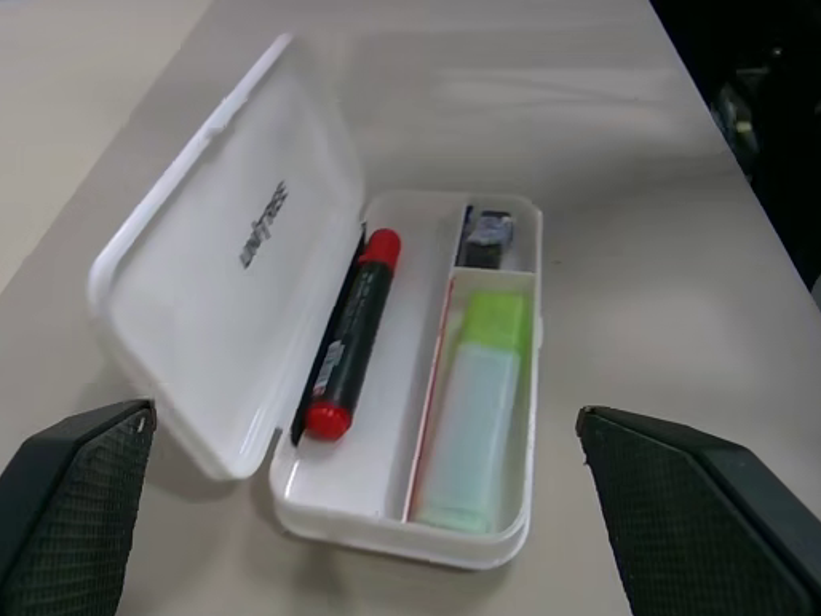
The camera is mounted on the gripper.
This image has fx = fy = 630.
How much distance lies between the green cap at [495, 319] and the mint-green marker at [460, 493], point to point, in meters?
~0.083 m
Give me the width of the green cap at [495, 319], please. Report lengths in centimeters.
Around 2.6 cm across.
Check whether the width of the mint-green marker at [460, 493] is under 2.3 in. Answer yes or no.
Yes.
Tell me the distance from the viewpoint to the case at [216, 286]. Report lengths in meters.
It's about 0.208 m away.
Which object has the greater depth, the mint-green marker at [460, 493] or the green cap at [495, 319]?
I think the green cap.
